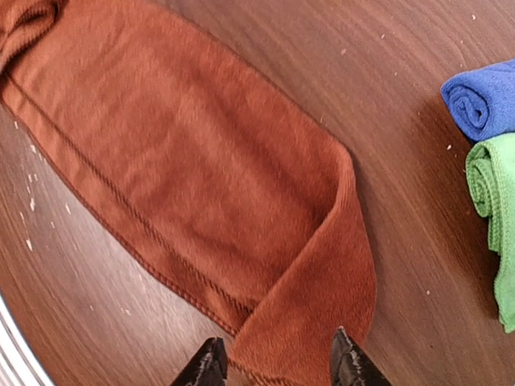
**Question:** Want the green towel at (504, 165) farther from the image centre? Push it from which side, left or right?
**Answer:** left

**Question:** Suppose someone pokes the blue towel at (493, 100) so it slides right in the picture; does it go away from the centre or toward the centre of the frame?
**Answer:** away from the centre

